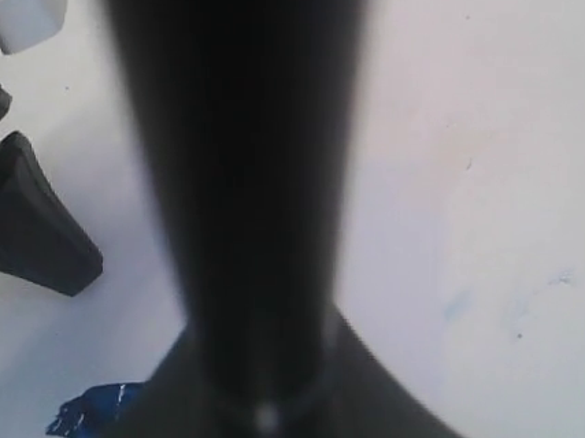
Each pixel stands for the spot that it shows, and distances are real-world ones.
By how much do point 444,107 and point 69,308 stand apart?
0.729 ft

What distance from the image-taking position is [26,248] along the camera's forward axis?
0.954ft

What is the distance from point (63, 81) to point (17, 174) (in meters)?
0.16

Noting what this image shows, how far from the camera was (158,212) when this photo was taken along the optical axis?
1.164ft

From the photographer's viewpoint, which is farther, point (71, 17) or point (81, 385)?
point (71, 17)

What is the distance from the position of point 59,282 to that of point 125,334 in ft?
0.13

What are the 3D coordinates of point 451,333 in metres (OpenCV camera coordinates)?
(0.068, 0.049, 0.303)

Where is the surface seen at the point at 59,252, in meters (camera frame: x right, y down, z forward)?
(-0.105, 0.015, 0.302)

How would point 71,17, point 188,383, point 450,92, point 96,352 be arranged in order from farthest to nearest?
point 71,17
point 450,92
point 96,352
point 188,383

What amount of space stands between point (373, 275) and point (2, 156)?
0.570 ft

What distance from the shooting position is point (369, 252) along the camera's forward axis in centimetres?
32.8

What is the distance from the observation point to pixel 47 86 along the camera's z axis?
416 mm

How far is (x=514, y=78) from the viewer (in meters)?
0.38

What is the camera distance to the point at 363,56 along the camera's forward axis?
397mm

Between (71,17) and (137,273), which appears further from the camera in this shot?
(71,17)

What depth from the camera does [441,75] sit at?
382 millimetres

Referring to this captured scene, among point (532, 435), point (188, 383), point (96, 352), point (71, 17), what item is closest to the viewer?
point (188, 383)

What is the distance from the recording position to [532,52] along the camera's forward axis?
0.38 metres

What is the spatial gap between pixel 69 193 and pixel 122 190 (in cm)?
3.1

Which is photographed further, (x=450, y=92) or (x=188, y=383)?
(x=450, y=92)

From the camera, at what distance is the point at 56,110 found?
0.40 metres

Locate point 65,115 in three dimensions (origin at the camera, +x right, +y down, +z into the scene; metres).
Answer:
(-0.138, -0.063, 0.400)

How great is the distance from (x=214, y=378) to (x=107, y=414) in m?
0.23
